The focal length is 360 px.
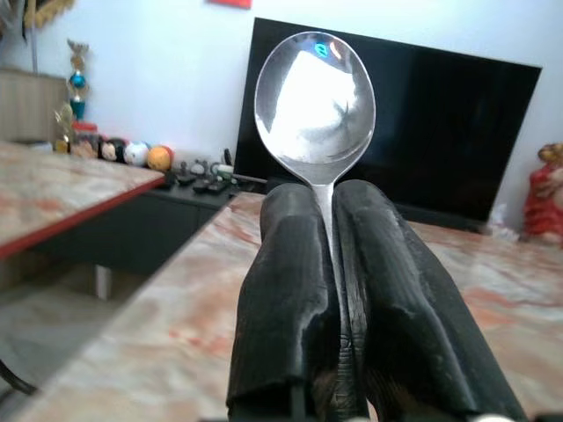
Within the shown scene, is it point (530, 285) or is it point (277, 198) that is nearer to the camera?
point (277, 198)

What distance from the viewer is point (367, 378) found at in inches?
2.74

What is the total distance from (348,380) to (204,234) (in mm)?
504

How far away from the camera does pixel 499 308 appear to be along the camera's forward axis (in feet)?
1.492

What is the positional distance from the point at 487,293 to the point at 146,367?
44.9 cm

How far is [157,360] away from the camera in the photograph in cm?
28.6

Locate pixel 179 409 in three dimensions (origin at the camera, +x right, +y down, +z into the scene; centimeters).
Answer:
(-6.9, 13.7, 24.3)

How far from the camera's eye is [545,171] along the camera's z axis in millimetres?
1261

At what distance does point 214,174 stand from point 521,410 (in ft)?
4.937

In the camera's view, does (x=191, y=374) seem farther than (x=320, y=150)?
Yes

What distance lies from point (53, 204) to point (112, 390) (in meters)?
0.450

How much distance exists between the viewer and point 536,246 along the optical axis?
2.728ft

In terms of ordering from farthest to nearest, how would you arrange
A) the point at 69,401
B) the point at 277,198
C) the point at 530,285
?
the point at 530,285 > the point at 69,401 > the point at 277,198

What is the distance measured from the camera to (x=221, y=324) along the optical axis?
13.52 inches

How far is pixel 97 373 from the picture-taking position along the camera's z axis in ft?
0.868

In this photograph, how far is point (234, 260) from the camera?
0.482 metres

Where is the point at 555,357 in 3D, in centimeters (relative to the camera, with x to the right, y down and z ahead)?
(28.5, 15.4, 36.7)
